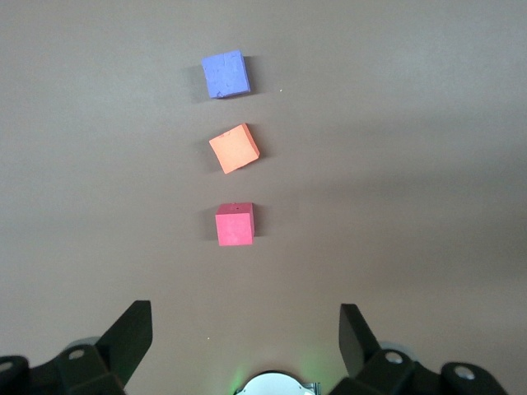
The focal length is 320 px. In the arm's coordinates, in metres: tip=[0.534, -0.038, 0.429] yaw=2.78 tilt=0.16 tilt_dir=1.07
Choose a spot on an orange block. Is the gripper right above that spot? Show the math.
Orange block: pixel (235, 147)
Going straight down, the gripper lands at: (265, 175)
Error right in the image ≈ -0.048 m
Error up in the image ≈ 0.056 m
Image right, in the arm's axes = (cos(yaw), sin(yaw)) = (cos(2.78), sin(2.78)) = (-0.935, 0.354)
Image up, in the arm's axes = (-sin(yaw), cos(yaw)) = (-0.354, -0.935)
Move = error right × image right + error up × image up = -0.048 × (-0.935, 0.354) + 0.056 × (-0.354, -0.935) = (0.025, -0.069) m
Goal = tip + move = (0.534, -0.038) + (0.025, -0.069) = (0.559, -0.107) m
Length of the move = √(0.025² + (-0.069)²) = 0.073 m
Lined up (within 0.02 m)? 0.073 ≥ 0.02, so no
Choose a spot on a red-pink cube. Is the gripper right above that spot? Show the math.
Red-pink cube: pixel (235, 222)
Going straight down, the gripper lands at: (265, 175)
Error right in the image ≈ -0.054 m
Error up in the image ≈ -0.073 m
Image right, in the arm's axes = (cos(yaw), sin(yaw)) = (cos(2.78), sin(2.78)) = (-0.935, 0.354)
Image up, in the arm's axes = (-sin(yaw), cos(yaw)) = (-0.354, -0.935)
Move = error right × image right + error up × image up = -0.054 × (-0.935, 0.354) + (-0.073) × (-0.354, -0.935) = (0.076, 0.049) m
Goal = tip + move = (0.534, -0.038) + (0.076, 0.049) = (0.610, 0.011) m
Length of the move = √(0.076² + 0.049²) = 0.090 m
Lined up (within 0.02 m)? 0.090 ≥ 0.02, so no
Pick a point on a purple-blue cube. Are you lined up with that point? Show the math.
Purple-blue cube: pixel (226, 74)
Going straight down, the gripper lands at: (265, 175)
Error right in the image ≈ -0.056 m
Error up in the image ≈ 0.168 m
Image right, in the arm's axes = (cos(yaw), sin(yaw)) = (cos(2.78), sin(2.78)) = (-0.935, 0.354)
Image up, in the arm's axes = (-sin(yaw), cos(yaw)) = (-0.354, -0.935)
Move = error right × image right + error up × image up = -0.056 × (-0.935, 0.354) + 0.168 × (-0.354, -0.935) = (-0.007, -0.177) m
Goal = tip + move = (0.534, -0.038) + (-0.007, -0.177) = (0.527, -0.215) m
Length of the move = √((-0.007)² + (-0.177)²) = 0.177 m
Lined up (within 0.02 m)? 0.177 ≥ 0.02, so no
